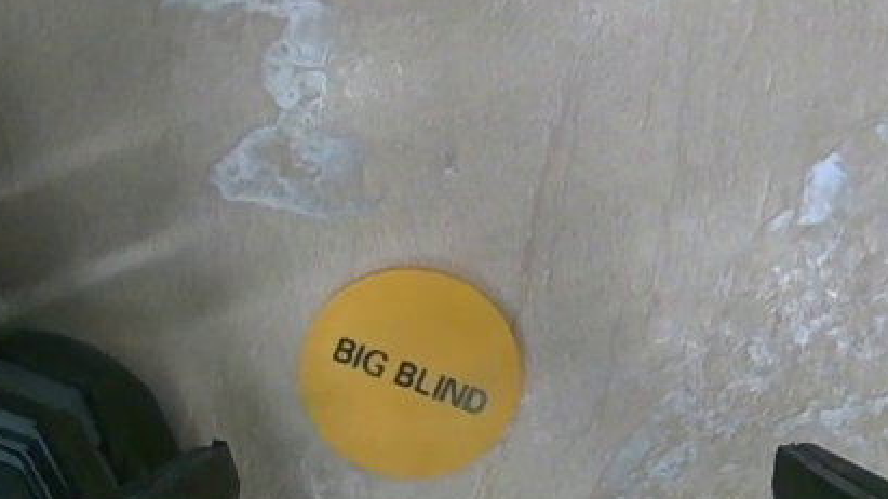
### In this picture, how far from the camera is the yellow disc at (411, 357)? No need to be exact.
20 centimetres

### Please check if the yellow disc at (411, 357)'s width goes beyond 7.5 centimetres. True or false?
false

